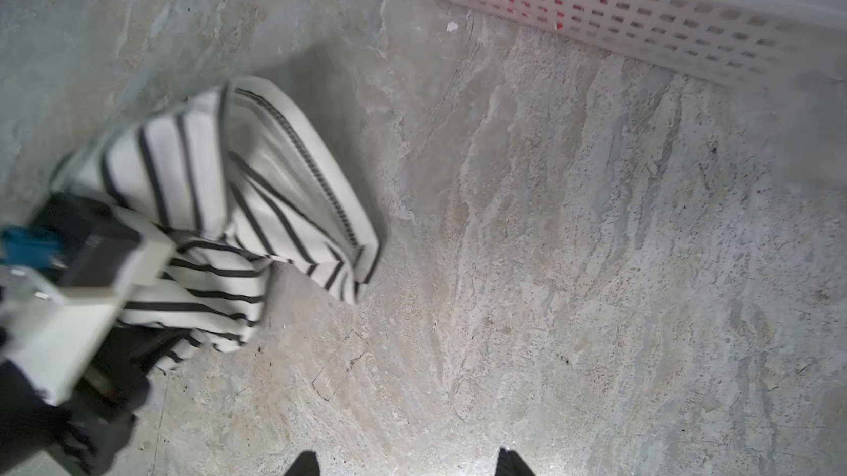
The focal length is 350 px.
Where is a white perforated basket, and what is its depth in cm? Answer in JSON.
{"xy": [732, 26], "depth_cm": 15.4}
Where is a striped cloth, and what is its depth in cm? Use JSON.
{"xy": [226, 167], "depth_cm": 18.5}
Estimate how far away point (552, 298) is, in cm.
23.0
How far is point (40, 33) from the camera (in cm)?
37.3
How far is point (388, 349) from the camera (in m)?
0.256
